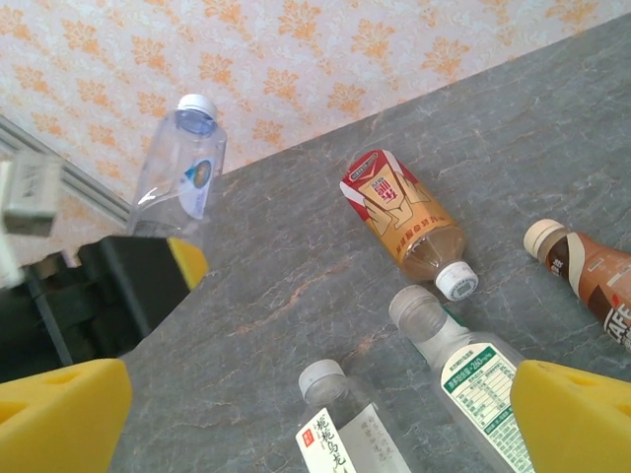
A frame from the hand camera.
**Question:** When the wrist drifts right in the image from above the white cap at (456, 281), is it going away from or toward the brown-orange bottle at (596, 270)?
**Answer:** Toward.

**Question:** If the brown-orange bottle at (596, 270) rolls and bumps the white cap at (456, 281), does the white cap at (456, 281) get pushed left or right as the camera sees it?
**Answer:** Left.

